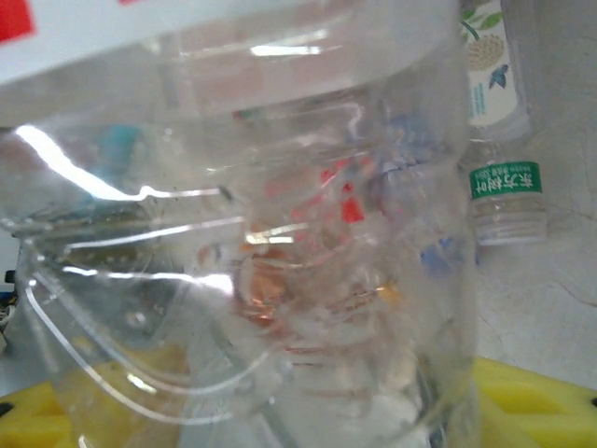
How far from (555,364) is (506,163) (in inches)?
5.02

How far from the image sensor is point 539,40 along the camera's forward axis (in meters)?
0.264

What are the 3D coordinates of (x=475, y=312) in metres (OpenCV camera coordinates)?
(0.127, 0.061, 0.255)

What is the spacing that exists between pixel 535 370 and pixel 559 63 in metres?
0.209

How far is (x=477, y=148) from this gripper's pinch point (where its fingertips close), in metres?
0.197

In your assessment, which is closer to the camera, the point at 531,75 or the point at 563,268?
the point at 563,268

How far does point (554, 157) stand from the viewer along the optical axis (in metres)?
0.245

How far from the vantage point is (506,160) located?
0.735 feet

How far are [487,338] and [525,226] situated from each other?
0.269ft

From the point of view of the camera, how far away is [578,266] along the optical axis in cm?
22.6

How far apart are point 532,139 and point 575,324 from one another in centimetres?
12.5

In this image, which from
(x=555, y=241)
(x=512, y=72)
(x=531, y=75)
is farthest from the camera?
(x=531, y=75)

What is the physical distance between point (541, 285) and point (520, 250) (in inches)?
1.00

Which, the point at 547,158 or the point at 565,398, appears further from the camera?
the point at 547,158

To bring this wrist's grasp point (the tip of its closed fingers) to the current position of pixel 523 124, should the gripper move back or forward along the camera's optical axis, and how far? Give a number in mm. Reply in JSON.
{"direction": "forward", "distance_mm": 123}

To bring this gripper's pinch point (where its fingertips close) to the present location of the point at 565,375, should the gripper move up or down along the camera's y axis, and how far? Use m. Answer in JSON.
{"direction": "down", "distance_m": 0.056}

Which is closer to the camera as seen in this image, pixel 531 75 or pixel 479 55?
pixel 479 55

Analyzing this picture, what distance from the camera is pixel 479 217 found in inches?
9.28

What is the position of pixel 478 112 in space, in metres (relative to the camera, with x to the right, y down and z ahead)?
(0.114, -0.069, 0.224)

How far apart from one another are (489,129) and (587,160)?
7.3cm

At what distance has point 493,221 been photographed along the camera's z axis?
22.8cm

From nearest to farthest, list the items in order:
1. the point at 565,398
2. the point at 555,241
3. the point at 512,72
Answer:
the point at 565,398, the point at 512,72, the point at 555,241

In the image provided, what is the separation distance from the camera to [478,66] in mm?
225

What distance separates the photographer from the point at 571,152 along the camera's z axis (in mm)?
240

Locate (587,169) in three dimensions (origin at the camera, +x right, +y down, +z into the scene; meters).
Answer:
(0.188, -0.036, 0.233)

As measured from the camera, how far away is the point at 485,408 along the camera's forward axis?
62mm

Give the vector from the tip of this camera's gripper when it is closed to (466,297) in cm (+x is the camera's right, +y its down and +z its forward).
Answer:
(12.1, 1.6, 16.6)
